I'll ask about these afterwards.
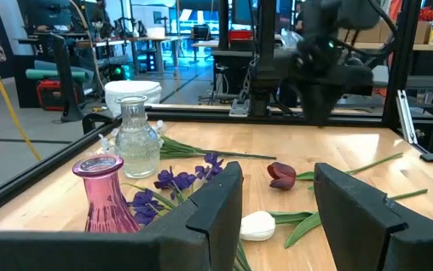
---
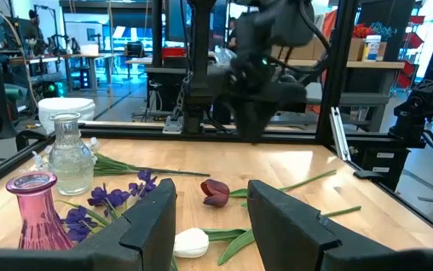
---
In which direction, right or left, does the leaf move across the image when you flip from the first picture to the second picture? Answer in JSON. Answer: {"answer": "left"}
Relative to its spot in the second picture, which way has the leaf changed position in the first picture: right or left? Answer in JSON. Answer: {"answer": "right"}
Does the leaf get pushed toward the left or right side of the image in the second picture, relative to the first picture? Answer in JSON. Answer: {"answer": "left"}
